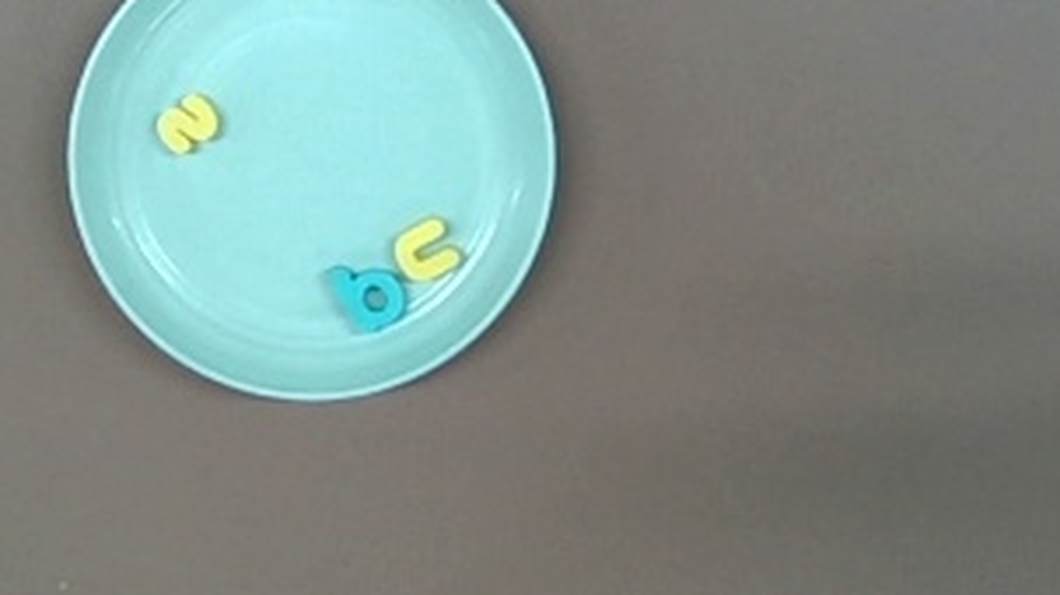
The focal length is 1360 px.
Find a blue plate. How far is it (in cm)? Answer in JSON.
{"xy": [369, 82], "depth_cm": 56.8}
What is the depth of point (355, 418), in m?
0.595
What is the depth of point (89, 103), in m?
0.556
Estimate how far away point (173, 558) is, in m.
0.605
